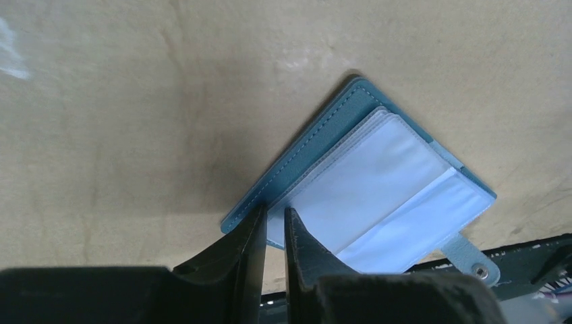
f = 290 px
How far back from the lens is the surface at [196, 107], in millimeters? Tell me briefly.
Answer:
Roughly 107 mm.
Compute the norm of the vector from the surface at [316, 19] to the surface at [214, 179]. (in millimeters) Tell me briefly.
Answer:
About 78 mm, straight-line.
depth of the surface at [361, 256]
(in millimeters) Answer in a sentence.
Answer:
The surface at [361, 256] sits about 191 mm away.
